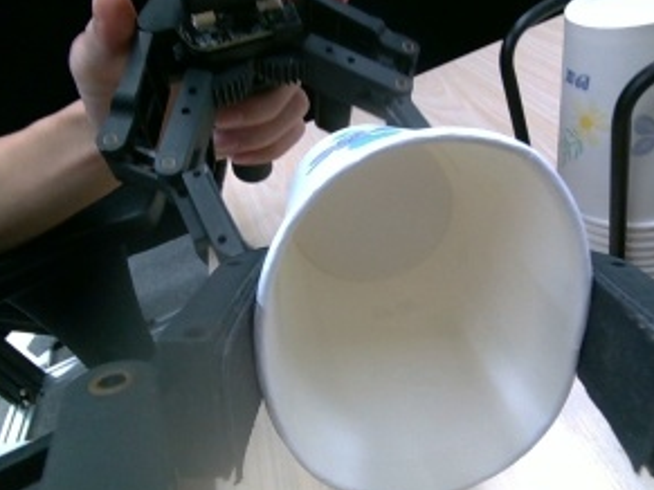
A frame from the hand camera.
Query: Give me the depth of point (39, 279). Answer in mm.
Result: about 404mm
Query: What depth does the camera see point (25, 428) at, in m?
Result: about 1.380m
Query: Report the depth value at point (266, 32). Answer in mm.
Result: about 199mm
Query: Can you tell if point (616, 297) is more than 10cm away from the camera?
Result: no
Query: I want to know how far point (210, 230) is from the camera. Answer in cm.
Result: about 16.1cm
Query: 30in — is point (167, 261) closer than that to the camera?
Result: no
